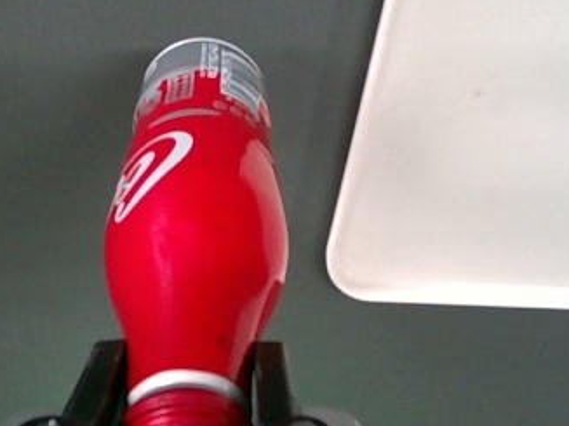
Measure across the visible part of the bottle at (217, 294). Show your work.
True size ≈ 3.9 cm
Edge pixels: (110, 294), (279, 294)
Size in pixels = 279 - 110 = 169 px
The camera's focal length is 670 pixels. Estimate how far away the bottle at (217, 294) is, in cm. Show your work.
Distance from the camera = focal length · true size / size in pixels = 670 · 3.9 / 169 = 15.5 cm
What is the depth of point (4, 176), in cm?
35.7
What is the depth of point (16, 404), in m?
0.424
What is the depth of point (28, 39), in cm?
32.8
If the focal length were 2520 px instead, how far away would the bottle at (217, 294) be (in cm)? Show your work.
Distance from the camera = focal length · true size / size in pixels = 2520 · 3.9 / 169 = 58.2 cm
